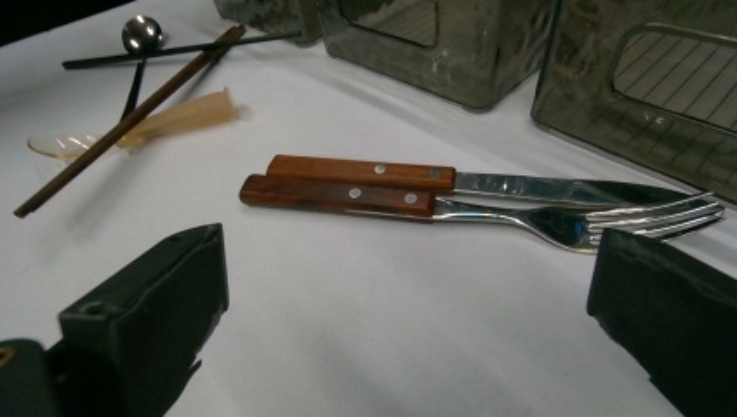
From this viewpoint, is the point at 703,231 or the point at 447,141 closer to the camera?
the point at 703,231

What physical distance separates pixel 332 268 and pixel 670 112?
0.511ft

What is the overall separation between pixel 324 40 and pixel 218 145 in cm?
12.0

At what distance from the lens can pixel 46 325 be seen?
0.539ft

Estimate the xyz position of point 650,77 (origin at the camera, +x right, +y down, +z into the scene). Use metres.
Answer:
(0.117, -0.055, 0.154)

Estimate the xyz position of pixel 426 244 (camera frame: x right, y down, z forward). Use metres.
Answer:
(0.026, 0.015, 0.165)

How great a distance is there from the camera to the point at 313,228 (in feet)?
0.59

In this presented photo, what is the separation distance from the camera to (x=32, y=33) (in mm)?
443

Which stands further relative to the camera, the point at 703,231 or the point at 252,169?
the point at 252,169

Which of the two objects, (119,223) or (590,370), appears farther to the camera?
(119,223)

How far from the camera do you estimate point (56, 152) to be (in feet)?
0.81

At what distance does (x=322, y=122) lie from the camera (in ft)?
0.78

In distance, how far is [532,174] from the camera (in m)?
0.18

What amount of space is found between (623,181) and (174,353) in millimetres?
189

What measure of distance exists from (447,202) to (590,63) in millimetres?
89

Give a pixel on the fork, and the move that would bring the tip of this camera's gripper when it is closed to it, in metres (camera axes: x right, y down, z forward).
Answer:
(557, 223), offset (0.071, -0.003, 0.045)

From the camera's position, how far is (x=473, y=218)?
166 mm

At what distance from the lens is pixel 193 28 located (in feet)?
1.23
